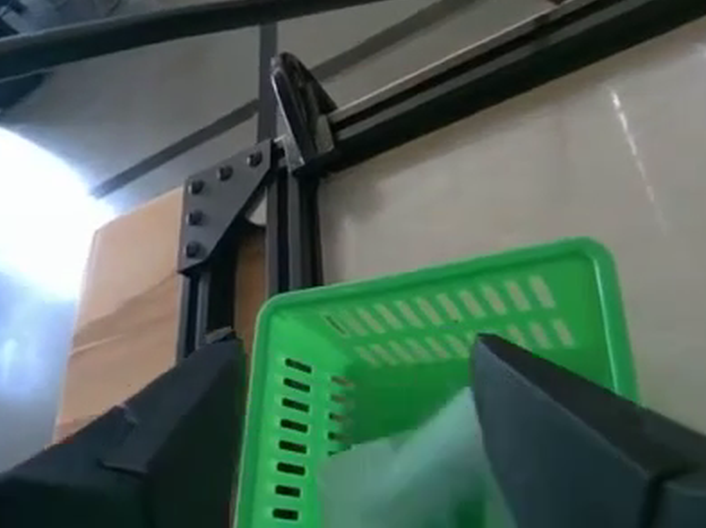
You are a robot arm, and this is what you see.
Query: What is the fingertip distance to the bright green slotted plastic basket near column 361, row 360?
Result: 0.136 m.
